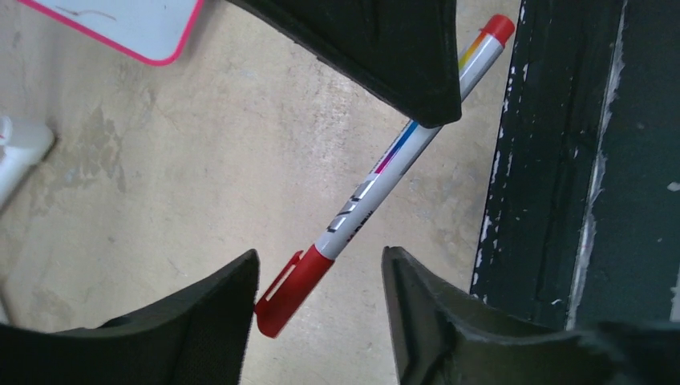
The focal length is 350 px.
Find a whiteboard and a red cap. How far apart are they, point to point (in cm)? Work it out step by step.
Whiteboard: pixel (143, 27), depth ≈ 31.4 cm
Red cap: pixel (305, 269), depth ≈ 12.8 cm
Offset across the image ≈ 25.0 cm
Depth offset = 31.4 − 12.8 = 18.6 cm
Total distance = √(offset across the image² + depth offset²) = √(25.0² + 18.6²) = 31.2 cm
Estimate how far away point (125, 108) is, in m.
0.39
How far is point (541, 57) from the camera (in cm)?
24.2
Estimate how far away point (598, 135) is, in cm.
22.4
